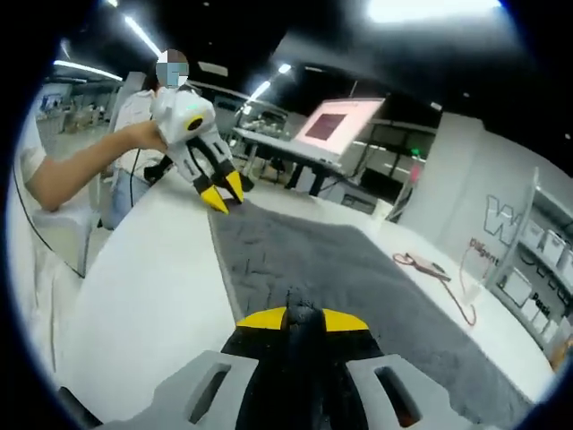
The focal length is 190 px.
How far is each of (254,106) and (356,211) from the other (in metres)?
5.36

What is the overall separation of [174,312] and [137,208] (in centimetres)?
16.2

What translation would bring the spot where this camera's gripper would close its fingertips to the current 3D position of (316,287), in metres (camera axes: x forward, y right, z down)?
(0.059, 0.008, 0.010)

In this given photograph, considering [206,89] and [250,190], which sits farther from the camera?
[206,89]

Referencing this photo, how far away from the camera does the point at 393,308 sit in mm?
195

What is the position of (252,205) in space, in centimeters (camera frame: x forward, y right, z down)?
(33.5, -8.1, -3.1)

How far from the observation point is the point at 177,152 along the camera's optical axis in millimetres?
211

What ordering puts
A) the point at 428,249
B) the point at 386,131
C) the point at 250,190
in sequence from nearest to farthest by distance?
the point at 250,190 → the point at 428,249 → the point at 386,131

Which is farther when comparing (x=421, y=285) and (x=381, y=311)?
(x=421, y=285)

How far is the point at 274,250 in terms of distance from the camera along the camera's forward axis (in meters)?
0.22

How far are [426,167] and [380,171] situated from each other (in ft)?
5.16

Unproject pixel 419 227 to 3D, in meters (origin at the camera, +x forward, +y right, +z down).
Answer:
(2.231, 1.670, 0.069)

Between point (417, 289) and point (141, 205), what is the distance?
0.45 metres

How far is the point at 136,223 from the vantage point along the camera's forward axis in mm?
154

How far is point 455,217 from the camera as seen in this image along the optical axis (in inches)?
74.82

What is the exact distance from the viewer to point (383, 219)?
71.0cm

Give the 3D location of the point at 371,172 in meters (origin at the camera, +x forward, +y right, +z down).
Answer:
(3.567, 1.485, -1.027)

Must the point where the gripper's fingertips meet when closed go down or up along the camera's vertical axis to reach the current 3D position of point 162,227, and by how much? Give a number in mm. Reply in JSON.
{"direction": "up", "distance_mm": 50}

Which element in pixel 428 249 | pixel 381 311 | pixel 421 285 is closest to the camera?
pixel 381 311

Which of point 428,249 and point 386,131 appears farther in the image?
point 386,131

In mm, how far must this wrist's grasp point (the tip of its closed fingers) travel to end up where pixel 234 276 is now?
75

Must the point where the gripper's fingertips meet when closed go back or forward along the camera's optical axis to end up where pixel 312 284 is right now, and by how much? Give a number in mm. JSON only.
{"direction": "forward", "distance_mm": 59}

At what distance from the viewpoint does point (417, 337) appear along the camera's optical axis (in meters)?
0.15

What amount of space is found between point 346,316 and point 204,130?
276mm

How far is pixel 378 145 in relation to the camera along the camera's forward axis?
3850 mm

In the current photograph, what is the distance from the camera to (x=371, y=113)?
0.42m

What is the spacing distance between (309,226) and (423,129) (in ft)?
12.36
